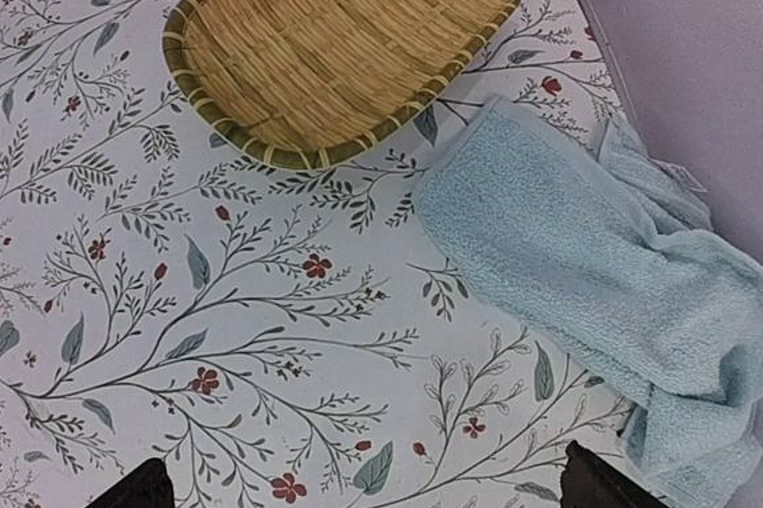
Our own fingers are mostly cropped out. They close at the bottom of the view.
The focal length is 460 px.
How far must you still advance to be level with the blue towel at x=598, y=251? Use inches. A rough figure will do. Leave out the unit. 6
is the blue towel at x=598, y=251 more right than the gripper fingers Yes.
